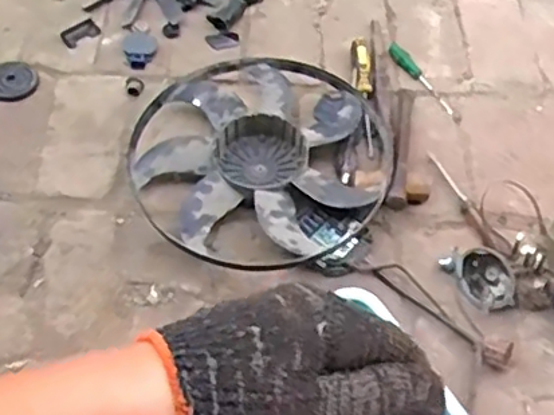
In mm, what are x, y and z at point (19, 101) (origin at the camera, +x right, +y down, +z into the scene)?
(-395, -162, 1144)

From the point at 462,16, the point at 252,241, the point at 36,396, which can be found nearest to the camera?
the point at 36,396

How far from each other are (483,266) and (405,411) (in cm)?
68.2

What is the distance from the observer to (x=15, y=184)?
104.9cm

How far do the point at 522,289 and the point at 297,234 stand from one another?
0.292m

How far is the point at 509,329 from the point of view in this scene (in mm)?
955

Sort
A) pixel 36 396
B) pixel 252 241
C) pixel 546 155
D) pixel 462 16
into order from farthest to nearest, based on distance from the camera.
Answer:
1. pixel 462 16
2. pixel 546 155
3. pixel 252 241
4. pixel 36 396

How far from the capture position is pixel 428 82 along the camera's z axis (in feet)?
3.883

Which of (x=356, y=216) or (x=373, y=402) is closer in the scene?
(x=373, y=402)

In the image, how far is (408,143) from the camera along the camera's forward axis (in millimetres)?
1104

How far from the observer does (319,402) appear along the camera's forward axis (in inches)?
11.88

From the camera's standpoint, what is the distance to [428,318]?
96.2cm

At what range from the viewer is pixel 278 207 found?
100.4 cm

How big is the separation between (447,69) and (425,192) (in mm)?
276

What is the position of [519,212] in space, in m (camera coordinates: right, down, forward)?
(0.337, 0.007, 1.061)

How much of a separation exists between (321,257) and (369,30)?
0.457 meters

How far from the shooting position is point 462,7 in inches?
50.79

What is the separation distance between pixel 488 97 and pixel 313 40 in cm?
29.3

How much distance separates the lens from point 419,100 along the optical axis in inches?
45.80

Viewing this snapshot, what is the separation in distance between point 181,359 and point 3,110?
0.918 meters

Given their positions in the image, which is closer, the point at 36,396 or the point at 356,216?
the point at 36,396

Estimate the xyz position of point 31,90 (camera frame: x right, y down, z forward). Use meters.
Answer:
(-0.380, -0.181, 1.154)

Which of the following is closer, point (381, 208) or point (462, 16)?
point (381, 208)
